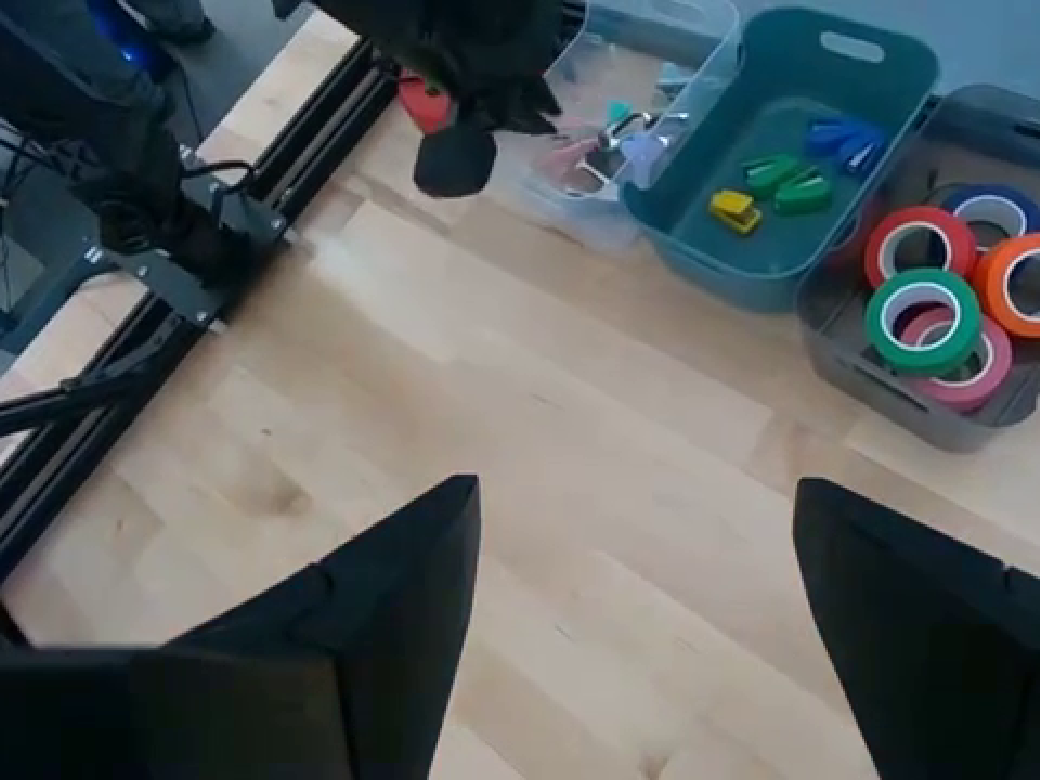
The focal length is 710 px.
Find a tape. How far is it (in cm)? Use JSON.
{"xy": [934, 289], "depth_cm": 41.3}
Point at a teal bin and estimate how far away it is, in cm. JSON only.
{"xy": [828, 66], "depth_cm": 51.4}
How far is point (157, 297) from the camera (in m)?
0.668
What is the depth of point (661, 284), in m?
0.537
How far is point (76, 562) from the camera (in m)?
0.602
